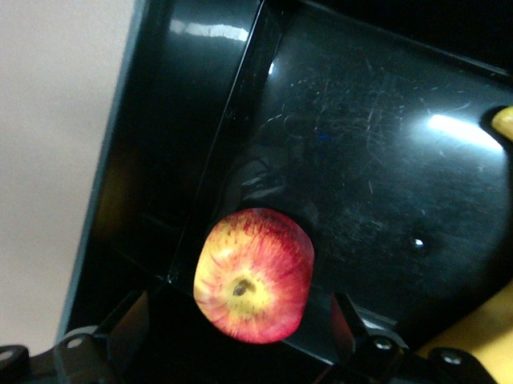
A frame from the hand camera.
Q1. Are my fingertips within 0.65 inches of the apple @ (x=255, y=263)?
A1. No.

